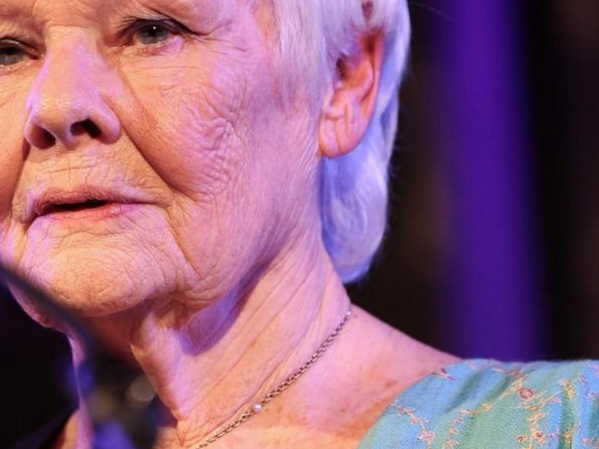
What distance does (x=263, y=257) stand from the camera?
306 centimetres

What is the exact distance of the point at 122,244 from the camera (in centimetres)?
285

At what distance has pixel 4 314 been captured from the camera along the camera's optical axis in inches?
219

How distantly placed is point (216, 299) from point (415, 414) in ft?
0.89

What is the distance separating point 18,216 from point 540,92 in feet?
6.04

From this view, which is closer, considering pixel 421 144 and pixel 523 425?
pixel 523 425

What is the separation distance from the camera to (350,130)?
10.7 ft

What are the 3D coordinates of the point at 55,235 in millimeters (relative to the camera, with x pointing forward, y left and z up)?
(2866, 235, -10)

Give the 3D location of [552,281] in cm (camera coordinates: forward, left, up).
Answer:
(468, -39, -9)

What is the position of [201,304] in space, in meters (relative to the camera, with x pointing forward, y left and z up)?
(2.96, 0.10, -0.08)

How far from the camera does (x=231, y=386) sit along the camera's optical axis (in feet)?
10.1

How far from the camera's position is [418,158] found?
15.8 feet

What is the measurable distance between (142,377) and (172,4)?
36.8 inches

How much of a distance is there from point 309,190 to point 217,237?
0.28 metres

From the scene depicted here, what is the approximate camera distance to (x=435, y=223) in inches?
190

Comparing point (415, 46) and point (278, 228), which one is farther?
point (415, 46)

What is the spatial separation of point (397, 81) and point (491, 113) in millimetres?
1224

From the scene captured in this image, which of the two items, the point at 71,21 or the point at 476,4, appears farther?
the point at 476,4

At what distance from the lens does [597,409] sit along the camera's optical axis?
265 centimetres

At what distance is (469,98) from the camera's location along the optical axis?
4.72 meters

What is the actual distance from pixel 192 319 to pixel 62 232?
21 centimetres
